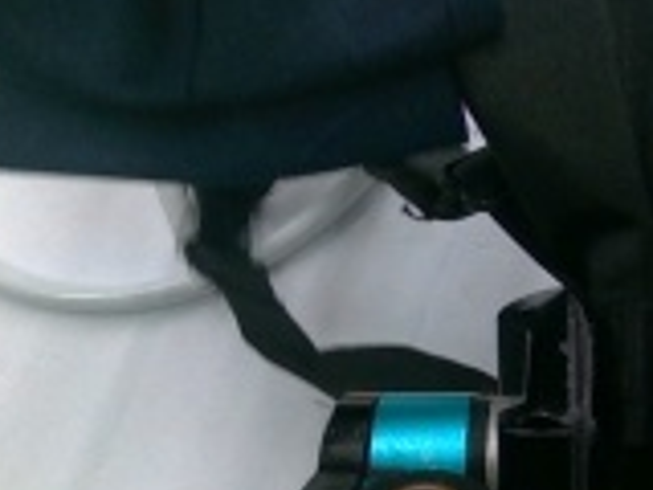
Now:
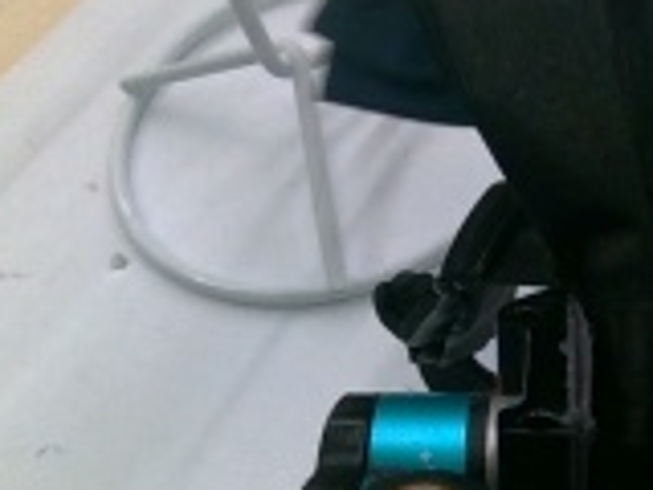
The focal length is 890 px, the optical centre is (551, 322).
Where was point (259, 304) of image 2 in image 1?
[109, 309]
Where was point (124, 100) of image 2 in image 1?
out of view
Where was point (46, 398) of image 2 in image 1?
out of view
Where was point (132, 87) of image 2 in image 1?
out of view
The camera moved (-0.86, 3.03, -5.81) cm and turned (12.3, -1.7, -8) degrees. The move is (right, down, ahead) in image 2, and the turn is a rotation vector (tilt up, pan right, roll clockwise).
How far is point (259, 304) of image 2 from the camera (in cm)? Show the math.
Match in image 1: (109, 309)
Lens distortion: small
Without the rotation = (109, 309) rotated by (-12.3, 1.7, 8) degrees = (129, 440)
Parallax in y = 440 - 304 = 136 px
Pixels from centre = 440 - 322 = 118 px
Depth = (focal length * move down - pixels from centre * move ahead) / parallax = (890 * 3.03 - 118 * (-5.81)) / 136 = (2696.7 - (-685.58)) / 136 = 3382.28 / 136 = 24.9 cm
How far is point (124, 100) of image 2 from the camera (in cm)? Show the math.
Match in image 1: out of view, so can't triangulate
Estimated depth: about 29.0 cm
